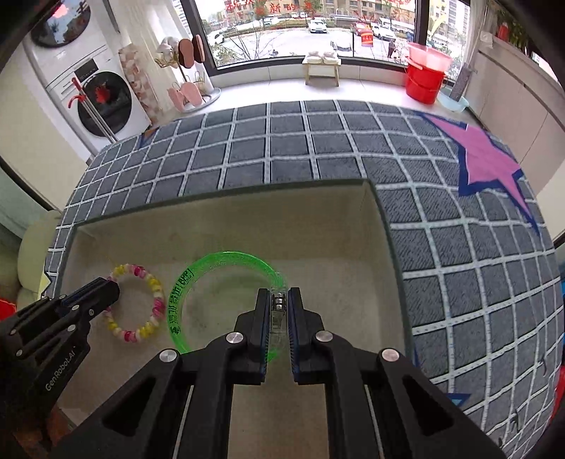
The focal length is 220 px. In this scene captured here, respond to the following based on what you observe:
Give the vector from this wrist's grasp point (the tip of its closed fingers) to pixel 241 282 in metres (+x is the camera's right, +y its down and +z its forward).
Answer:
(-0.023, -0.011, 0.005)

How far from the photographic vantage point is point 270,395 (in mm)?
106

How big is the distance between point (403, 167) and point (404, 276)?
10.7cm

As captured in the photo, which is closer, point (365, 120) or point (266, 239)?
point (266, 239)

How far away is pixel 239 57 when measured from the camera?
1.291 meters

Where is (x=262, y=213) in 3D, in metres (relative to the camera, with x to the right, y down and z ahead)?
(-0.010, -0.019, 0.146)

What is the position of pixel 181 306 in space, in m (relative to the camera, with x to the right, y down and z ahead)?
(-0.060, 0.041, 0.123)

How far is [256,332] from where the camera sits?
0.080 meters

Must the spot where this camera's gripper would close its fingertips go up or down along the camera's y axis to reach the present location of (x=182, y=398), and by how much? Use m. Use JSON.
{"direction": "down", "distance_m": 0.017}

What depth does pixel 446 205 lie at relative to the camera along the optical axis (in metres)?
0.146

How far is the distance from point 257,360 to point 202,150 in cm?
22.1

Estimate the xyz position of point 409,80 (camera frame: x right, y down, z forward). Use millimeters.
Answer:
(984, -1188, 1039)

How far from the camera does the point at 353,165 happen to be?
0.584ft

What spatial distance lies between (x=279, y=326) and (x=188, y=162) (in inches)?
7.60

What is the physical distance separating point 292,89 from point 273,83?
22.7 cm

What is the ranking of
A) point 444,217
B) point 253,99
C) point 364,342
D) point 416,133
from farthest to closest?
1. point 253,99
2. point 416,133
3. point 444,217
4. point 364,342

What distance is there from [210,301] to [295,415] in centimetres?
9.0

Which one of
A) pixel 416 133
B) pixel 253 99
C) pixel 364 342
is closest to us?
pixel 364 342

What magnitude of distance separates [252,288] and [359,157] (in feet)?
0.490

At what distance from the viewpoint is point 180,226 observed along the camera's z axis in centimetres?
15.7

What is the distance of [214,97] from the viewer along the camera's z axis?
1.380 m

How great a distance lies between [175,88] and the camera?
3.864 feet

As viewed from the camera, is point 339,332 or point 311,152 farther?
point 311,152

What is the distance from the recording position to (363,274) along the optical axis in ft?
0.438

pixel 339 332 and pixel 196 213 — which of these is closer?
pixel 339 332

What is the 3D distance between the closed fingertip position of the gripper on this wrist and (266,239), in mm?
43

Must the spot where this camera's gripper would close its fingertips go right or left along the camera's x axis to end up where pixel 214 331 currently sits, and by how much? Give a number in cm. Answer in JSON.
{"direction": "left", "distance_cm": 4.0}
